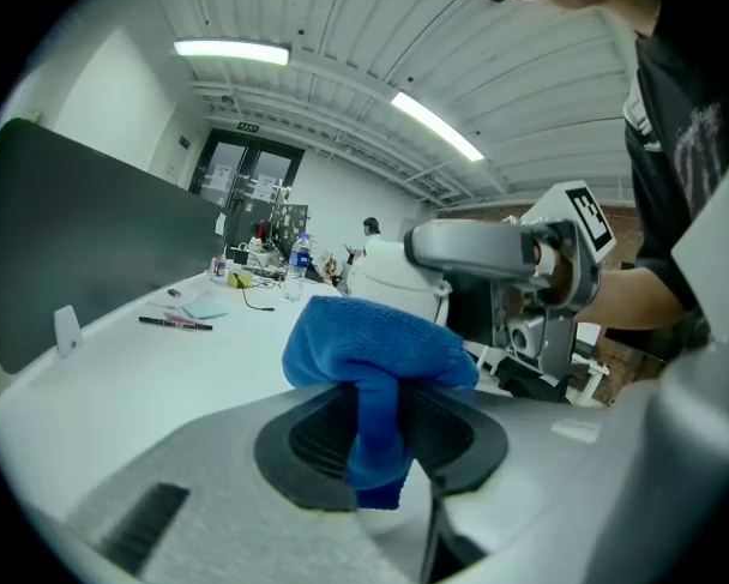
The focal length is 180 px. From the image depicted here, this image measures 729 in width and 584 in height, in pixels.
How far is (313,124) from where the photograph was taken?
224.0cm

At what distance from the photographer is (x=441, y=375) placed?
3.37 inches

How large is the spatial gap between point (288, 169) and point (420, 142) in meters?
2.33

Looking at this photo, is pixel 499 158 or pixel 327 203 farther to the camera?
pixel 327 203

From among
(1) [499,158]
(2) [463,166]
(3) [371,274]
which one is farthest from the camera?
(2) [463,166]

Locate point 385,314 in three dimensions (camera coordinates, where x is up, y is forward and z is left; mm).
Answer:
(-11, 88, -10)

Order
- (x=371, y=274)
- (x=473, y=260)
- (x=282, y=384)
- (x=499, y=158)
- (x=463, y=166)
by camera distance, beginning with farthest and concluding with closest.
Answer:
(x=463, y=166) → (x=499, y=158) → (x=282, y=384) → (x=371, y=274) → (x=473, y=260)

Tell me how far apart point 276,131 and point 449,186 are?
10.197 ft

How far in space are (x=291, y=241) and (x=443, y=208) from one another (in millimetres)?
3754

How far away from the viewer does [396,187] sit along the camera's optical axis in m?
3.52

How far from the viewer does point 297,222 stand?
3.219ft

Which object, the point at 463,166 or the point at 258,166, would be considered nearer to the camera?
the point at 463,166

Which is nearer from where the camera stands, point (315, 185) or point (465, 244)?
point (465, 244)

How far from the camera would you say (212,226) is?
513 mm

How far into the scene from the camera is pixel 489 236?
0.08m

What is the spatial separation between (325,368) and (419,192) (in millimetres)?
4045

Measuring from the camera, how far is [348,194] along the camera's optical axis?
3254 millimetres

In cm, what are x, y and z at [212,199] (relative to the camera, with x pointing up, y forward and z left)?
(161.1, 246.8, 267.7)

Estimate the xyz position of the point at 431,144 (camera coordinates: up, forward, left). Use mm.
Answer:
(2168, 2128, -958)

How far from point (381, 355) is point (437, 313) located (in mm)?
48

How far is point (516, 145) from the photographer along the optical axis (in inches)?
56.79

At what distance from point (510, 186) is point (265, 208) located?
4.27 m

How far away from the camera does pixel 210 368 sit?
200mm
